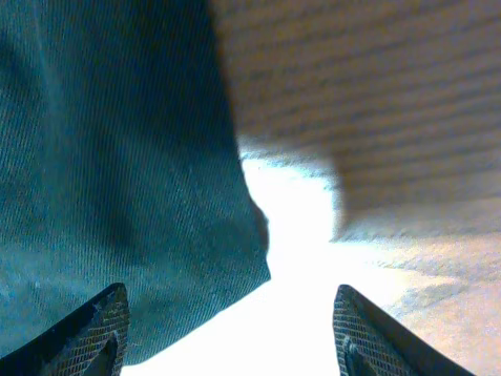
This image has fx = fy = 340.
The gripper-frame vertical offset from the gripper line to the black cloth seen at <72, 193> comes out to 0.025 m up.
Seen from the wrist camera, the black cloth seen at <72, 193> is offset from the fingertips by 0.050 m to the left.
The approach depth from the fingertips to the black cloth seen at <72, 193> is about 0.025 m.
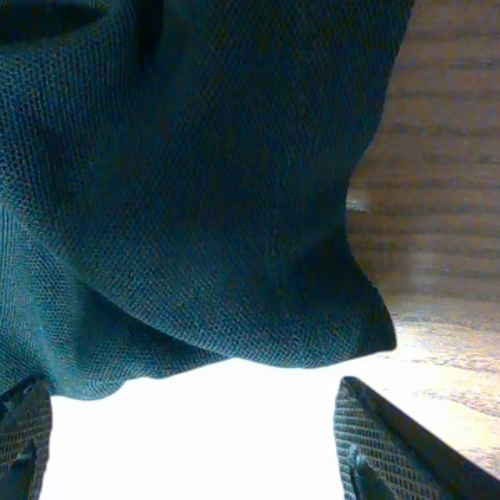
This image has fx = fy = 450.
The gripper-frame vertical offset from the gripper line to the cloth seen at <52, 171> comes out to 0.050 m up.
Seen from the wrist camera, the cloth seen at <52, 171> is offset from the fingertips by 0.025 m to the left.
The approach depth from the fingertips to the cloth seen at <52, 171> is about 0.008 m.
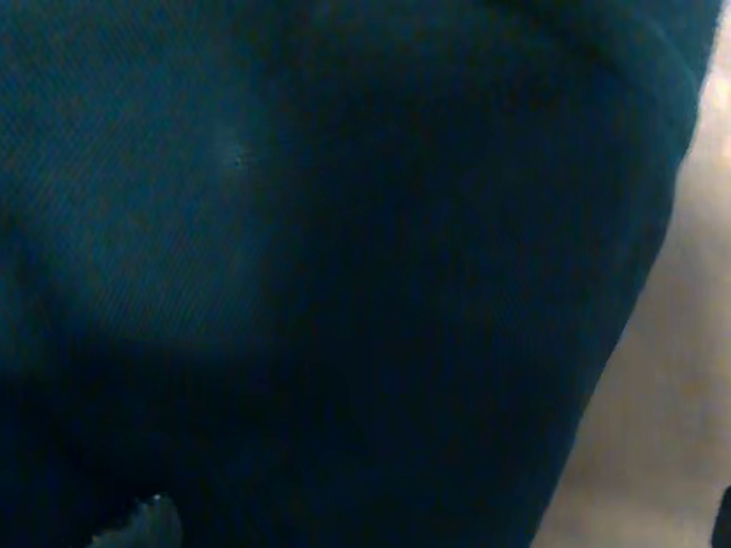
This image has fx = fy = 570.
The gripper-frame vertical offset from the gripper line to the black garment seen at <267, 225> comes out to 0.040 m up.
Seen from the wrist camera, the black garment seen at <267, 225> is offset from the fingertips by 0.031 m to the left.
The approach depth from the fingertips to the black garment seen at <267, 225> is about 0.034 m.
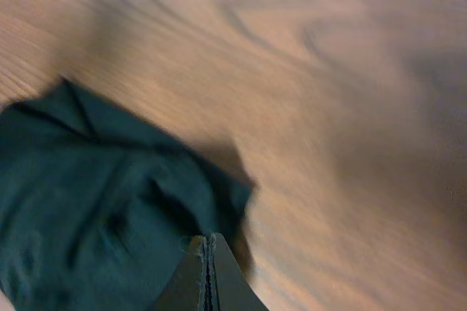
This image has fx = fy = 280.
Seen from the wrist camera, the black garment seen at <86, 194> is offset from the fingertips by 0.112 m to the left.
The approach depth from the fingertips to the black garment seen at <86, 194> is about 0.148 m.
